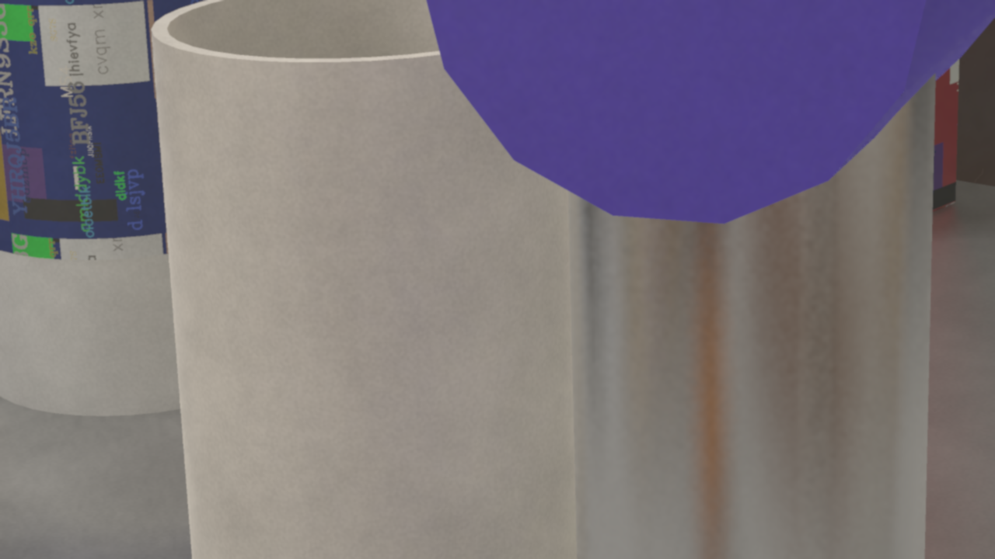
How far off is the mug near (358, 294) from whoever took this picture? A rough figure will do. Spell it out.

Forty-four centimetres

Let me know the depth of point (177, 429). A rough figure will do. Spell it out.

Fifty-seven centimetres

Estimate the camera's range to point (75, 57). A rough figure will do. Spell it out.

Fifty-six centimetres

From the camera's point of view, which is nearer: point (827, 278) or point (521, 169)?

Point (827, 278)

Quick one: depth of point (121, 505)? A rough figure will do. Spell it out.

Fifty-three centimetres

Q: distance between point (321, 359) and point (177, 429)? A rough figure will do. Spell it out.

Fourteen centimetres

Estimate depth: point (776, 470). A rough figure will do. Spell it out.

Thirty-one centimetres

